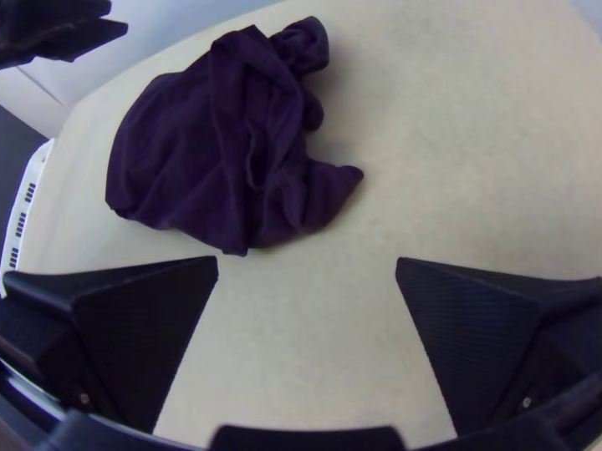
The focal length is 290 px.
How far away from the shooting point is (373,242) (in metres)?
0.20

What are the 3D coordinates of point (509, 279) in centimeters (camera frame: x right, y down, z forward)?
(5.0, 1.5, 5.6)

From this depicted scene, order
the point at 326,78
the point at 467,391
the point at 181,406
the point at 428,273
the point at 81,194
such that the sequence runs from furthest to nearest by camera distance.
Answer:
1. the point at 81,194
2. the point at 326,78
3. the point at 181,406
4. the point at 428,273
5. the point at 467,391

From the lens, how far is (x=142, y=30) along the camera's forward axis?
52.0 cm

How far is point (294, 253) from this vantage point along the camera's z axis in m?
0.23

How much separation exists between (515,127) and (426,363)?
0.20m

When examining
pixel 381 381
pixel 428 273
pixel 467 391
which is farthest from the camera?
pixel 381 381

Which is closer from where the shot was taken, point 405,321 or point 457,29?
point 405,321

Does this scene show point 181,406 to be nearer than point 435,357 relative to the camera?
No

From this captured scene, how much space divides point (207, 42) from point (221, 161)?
32.5 cm

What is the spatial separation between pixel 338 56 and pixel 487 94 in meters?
0.17

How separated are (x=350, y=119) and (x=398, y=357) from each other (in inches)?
7.87

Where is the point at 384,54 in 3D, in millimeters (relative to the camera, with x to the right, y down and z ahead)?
(87, -176, 251)

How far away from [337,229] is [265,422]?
170 millimetres

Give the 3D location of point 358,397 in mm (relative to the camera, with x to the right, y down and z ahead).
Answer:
(39, 124, 175)

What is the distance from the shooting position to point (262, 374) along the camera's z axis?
0.672 feet

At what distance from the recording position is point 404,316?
0.597ft

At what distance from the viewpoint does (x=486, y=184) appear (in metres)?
0.18

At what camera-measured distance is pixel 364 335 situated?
7.41 inches

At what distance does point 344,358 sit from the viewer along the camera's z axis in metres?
0.19

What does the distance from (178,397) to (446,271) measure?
0.880 ft

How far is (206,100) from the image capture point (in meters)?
0.23

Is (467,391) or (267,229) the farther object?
(267,229)
